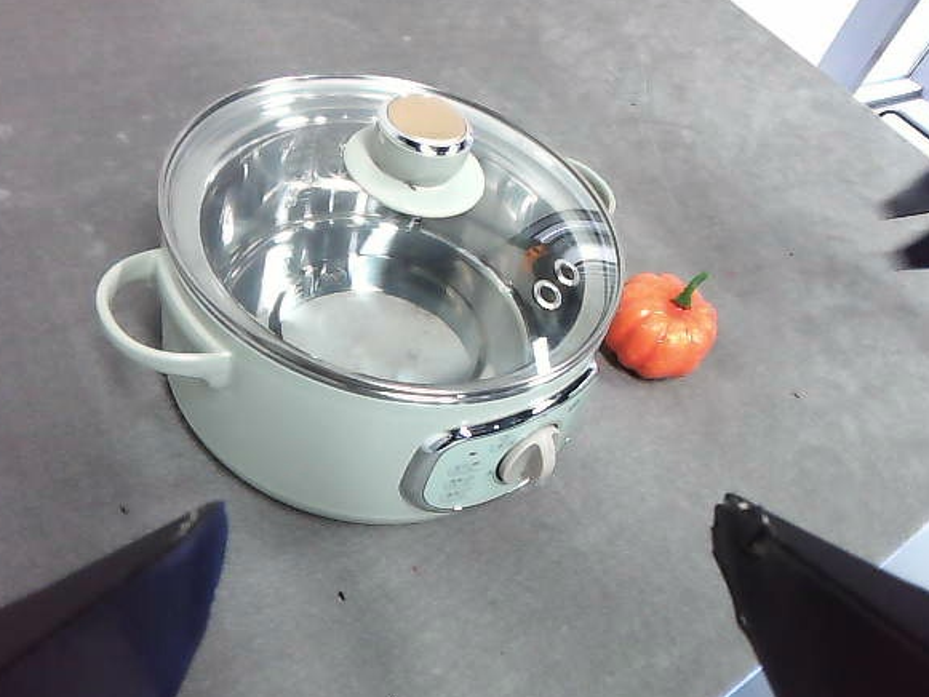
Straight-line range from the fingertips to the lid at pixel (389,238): 385 millimetres.
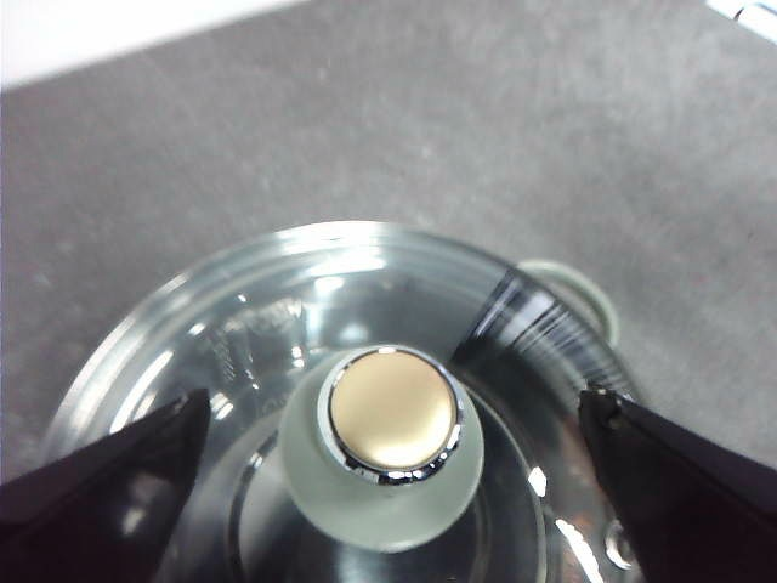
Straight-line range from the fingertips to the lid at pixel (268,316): 160 millimetres.
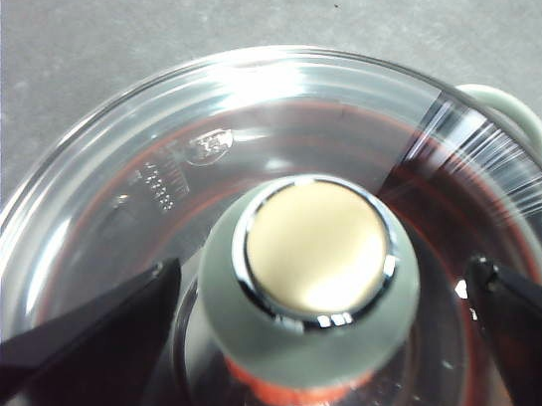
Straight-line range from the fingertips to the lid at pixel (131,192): 125 millimetres.
